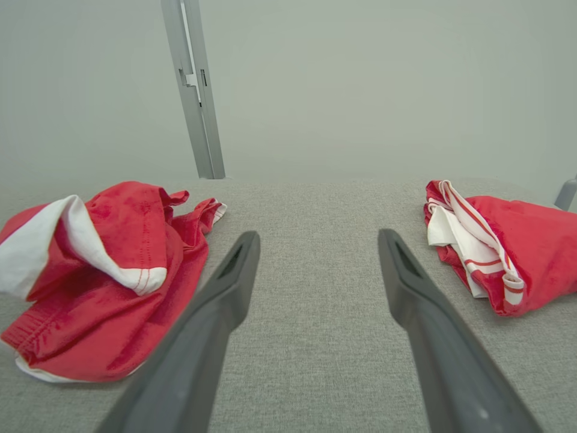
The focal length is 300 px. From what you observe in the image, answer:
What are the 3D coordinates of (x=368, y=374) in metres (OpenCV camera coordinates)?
(0.054, 0.106, 0.194)

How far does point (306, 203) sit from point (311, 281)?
0.145m

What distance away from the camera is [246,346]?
216 mm

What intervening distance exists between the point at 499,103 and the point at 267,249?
70.1 centimetres

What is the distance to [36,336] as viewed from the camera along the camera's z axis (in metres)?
0.195

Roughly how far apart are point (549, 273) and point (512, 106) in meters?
0.629

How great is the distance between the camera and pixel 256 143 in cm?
75.6

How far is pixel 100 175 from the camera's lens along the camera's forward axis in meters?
0.828

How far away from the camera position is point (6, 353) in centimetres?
22.1

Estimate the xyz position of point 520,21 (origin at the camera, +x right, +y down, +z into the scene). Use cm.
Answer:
(49.2, -41.5, 57.9)

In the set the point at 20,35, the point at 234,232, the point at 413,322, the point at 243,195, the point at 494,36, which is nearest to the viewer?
the point at 413,322

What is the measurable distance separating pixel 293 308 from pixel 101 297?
138 millimetres

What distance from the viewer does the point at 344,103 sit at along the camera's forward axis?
691 mm

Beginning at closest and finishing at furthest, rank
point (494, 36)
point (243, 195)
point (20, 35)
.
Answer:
point (243, 195) → point (494, 36) → point (20, 35)

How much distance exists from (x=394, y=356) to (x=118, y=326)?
0.189 metres

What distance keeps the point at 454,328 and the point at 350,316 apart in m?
0.174

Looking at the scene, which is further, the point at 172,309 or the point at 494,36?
the point at 494,36

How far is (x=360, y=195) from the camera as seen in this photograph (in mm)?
408

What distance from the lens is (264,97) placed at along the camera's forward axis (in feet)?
2.290

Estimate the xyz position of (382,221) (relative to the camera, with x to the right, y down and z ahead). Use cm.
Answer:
(11.2, 0.6, 34.6)

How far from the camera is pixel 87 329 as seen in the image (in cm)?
20.2

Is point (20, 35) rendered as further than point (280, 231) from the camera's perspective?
Yes

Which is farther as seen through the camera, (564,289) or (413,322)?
(564,289)
